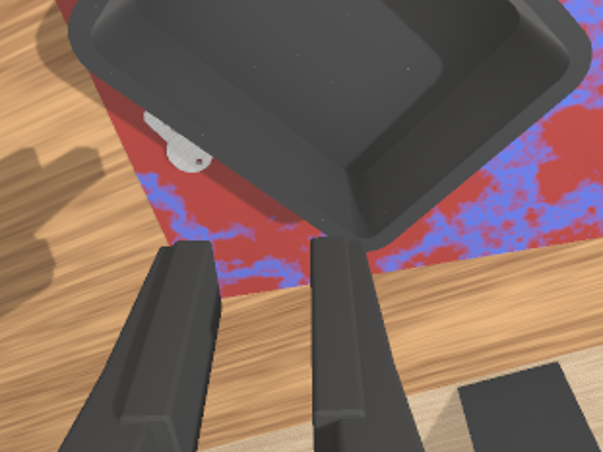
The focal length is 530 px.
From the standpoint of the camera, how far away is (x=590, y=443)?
1189 mm

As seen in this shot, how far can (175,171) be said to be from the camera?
288 millimetres

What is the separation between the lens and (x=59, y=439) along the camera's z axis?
1.450 feet

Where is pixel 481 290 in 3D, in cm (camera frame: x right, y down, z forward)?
(11.6, 4.1, 33.8)

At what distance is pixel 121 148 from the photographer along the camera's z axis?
0.28 m

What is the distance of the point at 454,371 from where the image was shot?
38.7 cm

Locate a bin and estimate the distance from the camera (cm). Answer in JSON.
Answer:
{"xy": [326, 20], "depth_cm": 23.4}

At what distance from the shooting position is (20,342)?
0.37 m

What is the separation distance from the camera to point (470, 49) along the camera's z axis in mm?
241

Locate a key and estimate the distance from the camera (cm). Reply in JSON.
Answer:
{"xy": [179, 148], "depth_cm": 27.5}

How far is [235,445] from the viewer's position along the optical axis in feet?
5.27

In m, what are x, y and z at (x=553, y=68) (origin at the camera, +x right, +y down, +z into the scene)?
(0.098, -0.061, 0.198)

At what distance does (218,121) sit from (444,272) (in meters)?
0.18
